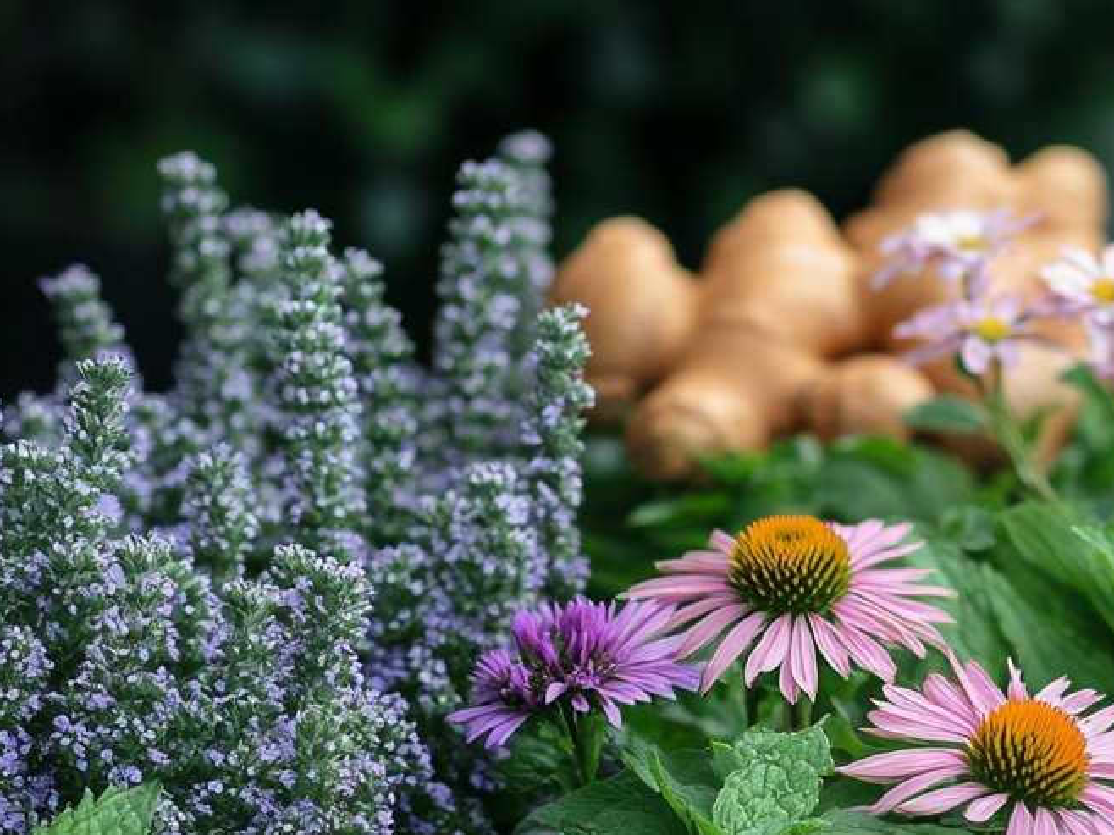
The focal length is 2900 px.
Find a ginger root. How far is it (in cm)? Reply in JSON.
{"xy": [816, 309], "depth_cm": 89.7}
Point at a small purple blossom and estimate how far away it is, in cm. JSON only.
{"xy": [573, 668], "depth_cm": 65.2}
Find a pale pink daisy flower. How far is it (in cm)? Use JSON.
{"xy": [799, 600], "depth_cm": 65.1}
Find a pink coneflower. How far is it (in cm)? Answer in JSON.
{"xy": [1021, 773], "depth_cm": 61.2}
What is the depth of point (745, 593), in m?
0.657
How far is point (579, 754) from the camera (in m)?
0.673
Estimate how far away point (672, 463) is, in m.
0.859
